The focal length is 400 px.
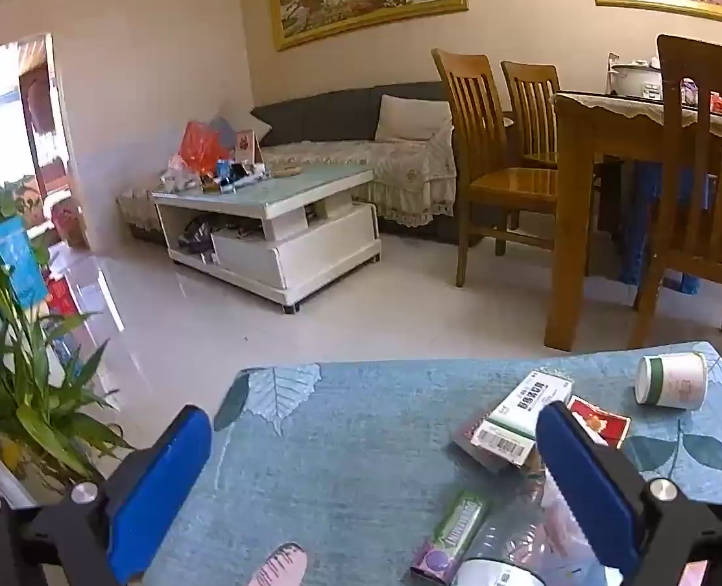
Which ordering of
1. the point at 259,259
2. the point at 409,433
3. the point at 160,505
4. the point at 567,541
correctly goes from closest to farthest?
the point at 160,505
the point at 567,541
the point at 409,433
the point at 259,259

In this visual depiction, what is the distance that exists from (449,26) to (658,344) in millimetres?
2301

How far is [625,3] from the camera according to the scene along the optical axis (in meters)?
1.44

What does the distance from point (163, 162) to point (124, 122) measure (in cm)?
52.7

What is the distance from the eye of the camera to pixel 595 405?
35.5 centimetres

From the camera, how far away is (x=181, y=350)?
4.737 ft

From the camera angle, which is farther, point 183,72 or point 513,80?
point 183,72

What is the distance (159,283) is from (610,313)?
7.244 feet

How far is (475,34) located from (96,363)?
264.8cm

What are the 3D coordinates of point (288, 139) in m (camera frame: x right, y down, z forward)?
(-0.609, -1.287, 3.136)

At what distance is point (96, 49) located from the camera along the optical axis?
7.477 ft

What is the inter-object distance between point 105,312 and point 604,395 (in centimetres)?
221.5

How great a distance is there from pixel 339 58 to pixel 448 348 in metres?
2.62

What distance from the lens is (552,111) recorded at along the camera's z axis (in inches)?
72.34

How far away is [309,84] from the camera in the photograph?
309.4 centimetres

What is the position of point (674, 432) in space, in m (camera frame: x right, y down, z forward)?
(0.315, 0.142, 0.292)

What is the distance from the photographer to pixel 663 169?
0.69 m

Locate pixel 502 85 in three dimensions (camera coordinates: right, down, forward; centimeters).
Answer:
(85.7, -127.5, 210.4)

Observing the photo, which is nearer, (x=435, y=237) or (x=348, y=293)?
(x=348, y=293)

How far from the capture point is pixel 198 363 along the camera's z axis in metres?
1.35

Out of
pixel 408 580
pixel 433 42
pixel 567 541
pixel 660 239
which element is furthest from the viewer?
pixel 433 42

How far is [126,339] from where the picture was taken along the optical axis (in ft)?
5.16

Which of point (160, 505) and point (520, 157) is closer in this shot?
point (160, 505)
